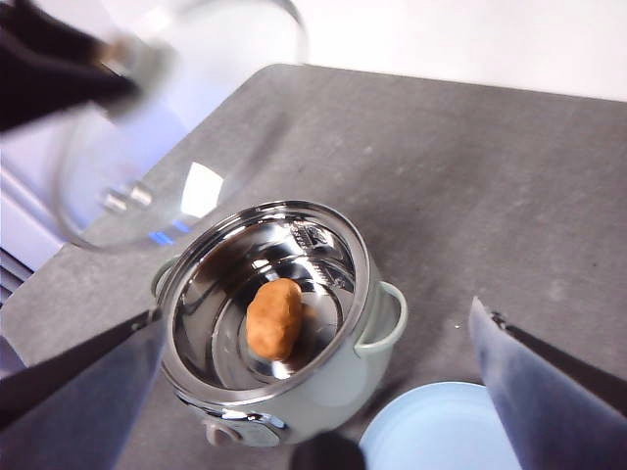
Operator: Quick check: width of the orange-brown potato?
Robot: Somewhere near 6.1 centimetres.
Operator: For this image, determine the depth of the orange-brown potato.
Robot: The orange-brown potato sits about 45.9 centimetres away.
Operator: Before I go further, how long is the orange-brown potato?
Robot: close to 8.9 centimetres
